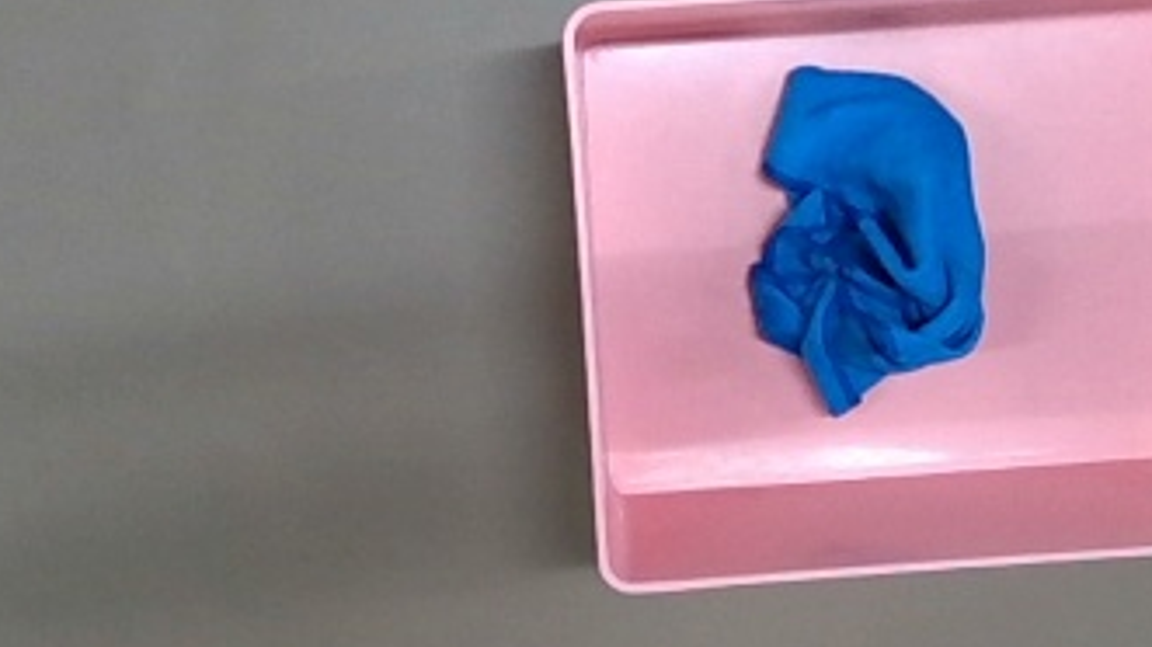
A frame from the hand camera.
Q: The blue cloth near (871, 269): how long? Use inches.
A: 5.6
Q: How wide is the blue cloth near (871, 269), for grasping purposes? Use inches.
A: 3.7
